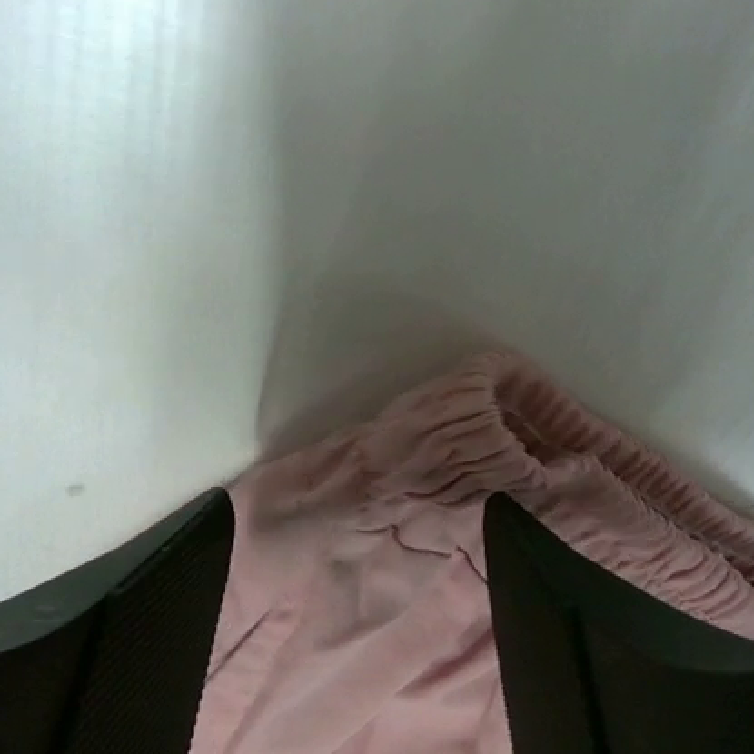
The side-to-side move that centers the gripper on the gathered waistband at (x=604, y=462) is 0.053m to the right.
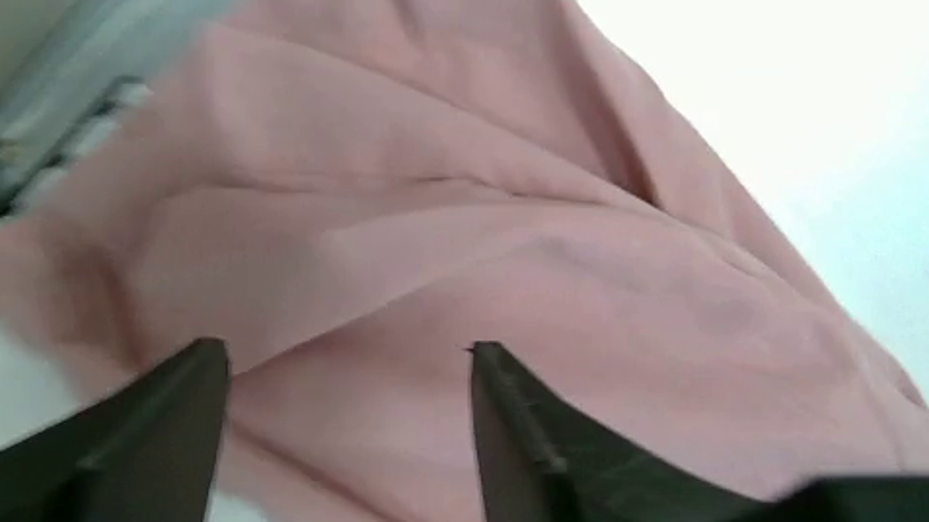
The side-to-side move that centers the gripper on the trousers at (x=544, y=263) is 0.064m to the right.
